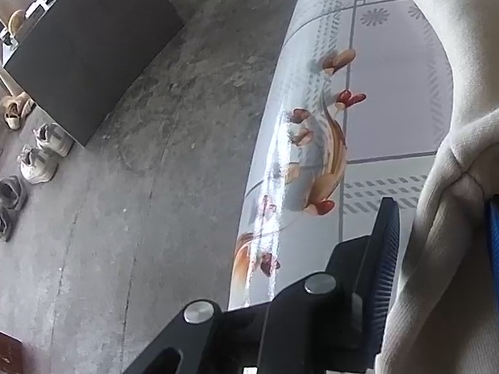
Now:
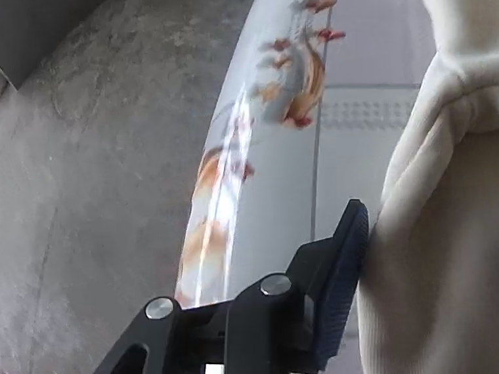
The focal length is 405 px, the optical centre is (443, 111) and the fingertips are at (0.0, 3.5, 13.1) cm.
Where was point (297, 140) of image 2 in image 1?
[321, 228]
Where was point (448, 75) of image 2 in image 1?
[466, 130]
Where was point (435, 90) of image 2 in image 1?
[451, 150]
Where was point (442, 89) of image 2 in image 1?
[459, 149]
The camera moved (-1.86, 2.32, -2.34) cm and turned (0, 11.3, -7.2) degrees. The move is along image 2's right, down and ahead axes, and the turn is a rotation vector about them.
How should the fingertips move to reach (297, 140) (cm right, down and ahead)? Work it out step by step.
Match in image 1: (321, 228)
Lens distortion: large, but it mostly cancels out here
Without the rotation = (321, 228) rotated by (0, -11.3, 7.2) degrees = (212, 215)
Disparity in x = 212 - 297 = -85 px
Pixels from centre = 212 - 443 = -231 px
Depth = (focal length * move right - pixels from centre * move ahead) / disparity = (405 * (-1.86) - (-231) * (-2.34)) / (-85) = (-753.3 - 540.54) / (-85) = -1293.84 / (-85) = 15.2 cm
Right of the camera ≈ -5.7 cm
Down from the camera ≈ 1.2 cm
From the fingertips = (right, down, depth) - fingertips = (-5.7, 1.2, 15.2) - (0.0, 3.5, 13.1) = (-5.7, -2.3, 2.1) cm
Between the fingers? no
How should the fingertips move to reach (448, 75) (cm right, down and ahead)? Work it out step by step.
Match in image 1: (466, 130)
Lens distortion: small
Without the rotation = (466, 130) rotated by (0, -11.3, 7.2) degrees = (383, 128)
Disparity in x = 383 - 448 = -65 px
Pixels from centre = 383 - 443 = -60 px
Depth = (focal length * move right - pixels from centre * move ahead) / disparity = (405 * (-1.86) - (-60) * (-2.34)) / (-65) = (-753.3 - 140.4) / (-65) = -893.7 / (-65) = 13.7 cm
Right of the camera = (x - centre x) * depth / focal length = (448 - 443) * 13.7 / 405 = 0.2 cm
Down from the camera = (y - centre y) * depth / focal length = (75 - 111) * 13.7 / 405 = -1.2 cm
From the fingertips = (right, down, depth) - fingertips = (0.2, -1.2, 13.7) - (0.0, 3.5, 13.1) = (0.2, -4.7, 0.6) cm
Between the fingers? no
